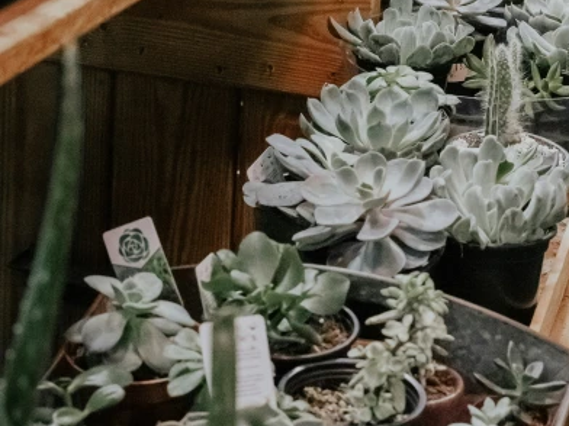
- Would you say the white plant tag @ <246, 361> sits under 0.9m away from the camera? Answer yes or no.
- no
- Kindly provide the distance between the white plant tag @ <246, 361> and pixel <389, 118>. Use m.
- approx. 0.51m
- the depth at pixel <205, 86>, in m?
- approx. 2.67m
- Let me check the distance from pixel <205, 86> to pixel <122, 163>. Use m.
- approx. 0.16m
- Find the distance between pixel <122, 163> and the camera. Use m.
- approx. 2.73m
- Give me the range from the camera to pixel <389, 118>. Use m.
- approx. 2.11m
- Pixel <169, 83> is how far from the camera, in m?
- approx. 2.69m
